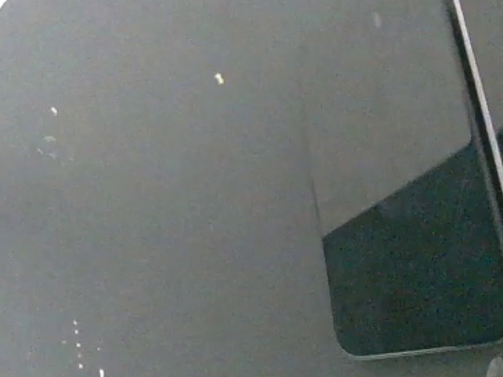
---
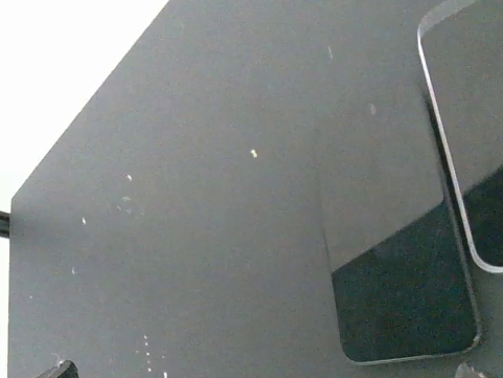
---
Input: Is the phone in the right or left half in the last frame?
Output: right
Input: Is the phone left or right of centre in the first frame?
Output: right
